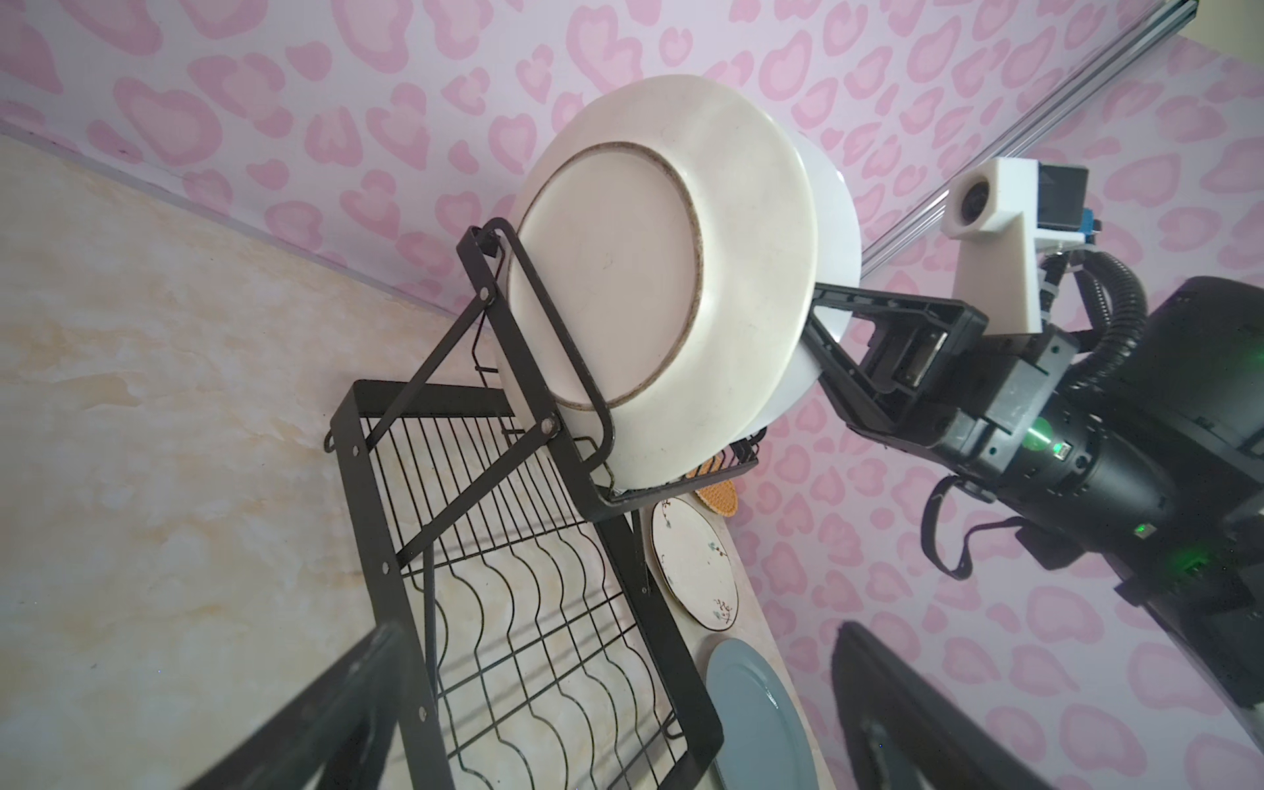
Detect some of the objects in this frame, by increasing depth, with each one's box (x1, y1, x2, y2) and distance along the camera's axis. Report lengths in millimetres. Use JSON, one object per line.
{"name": "white plate", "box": [504, 75, 817, 489], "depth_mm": 212}
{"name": "white plate", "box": [733, 134, 862, 439], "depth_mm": 229}
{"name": "black metal dish rack", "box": [325, 219, 759, 789], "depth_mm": 440}
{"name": "light blue plate", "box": [706, 639, 818, 790], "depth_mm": 578}
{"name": "white plate", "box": [652, 498, 739, 631], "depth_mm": 700}
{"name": "orange object", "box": [696, 480, 738, 517], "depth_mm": 884}

